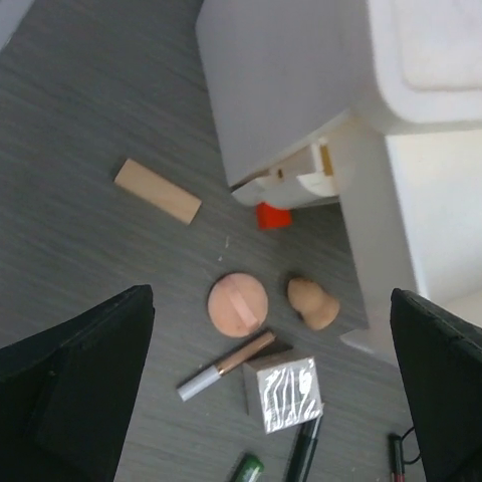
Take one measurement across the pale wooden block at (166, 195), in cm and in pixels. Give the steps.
Physical span ≈ 7.4 cm
Opposite edges: (120, 170), (196, 212)
Span in the image = √((196 − 120)² + (212 − 170)²) = 87 px
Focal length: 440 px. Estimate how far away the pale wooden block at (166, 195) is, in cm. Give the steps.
Distance from the camera = focal length × physical span / span in the image = 440 × 7.4 / 87 = 37.4 cm
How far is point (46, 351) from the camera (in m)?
0.088
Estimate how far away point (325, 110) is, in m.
0.239
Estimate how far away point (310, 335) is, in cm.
44.8
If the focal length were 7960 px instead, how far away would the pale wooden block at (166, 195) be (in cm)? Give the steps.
Distance from the camera = focal length × physical span / span in the image = 7960 × 7.4 / 87 = 677.1 cm
